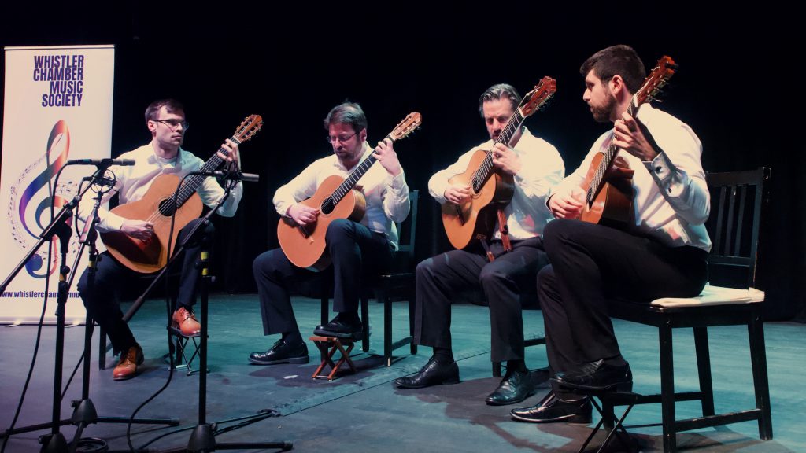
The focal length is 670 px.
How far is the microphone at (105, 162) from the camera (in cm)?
211.3
